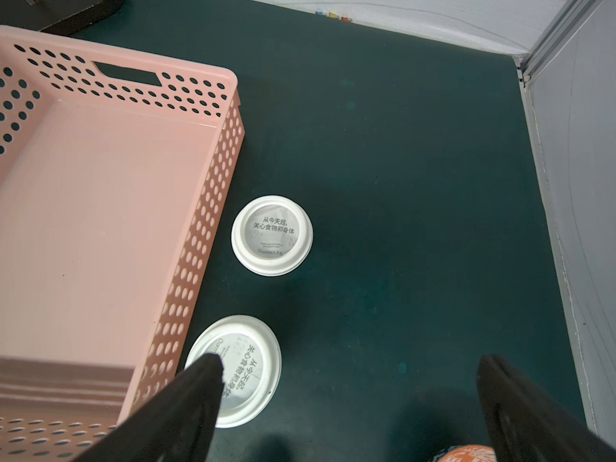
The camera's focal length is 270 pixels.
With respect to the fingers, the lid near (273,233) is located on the left.
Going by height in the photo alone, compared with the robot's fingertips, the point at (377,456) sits lower.
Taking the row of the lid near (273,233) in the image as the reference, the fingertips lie below it.
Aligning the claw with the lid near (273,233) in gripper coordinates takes 2.8 inches to the left and 1.4 inches down.
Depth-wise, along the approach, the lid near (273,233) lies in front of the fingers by 6.2 inches.
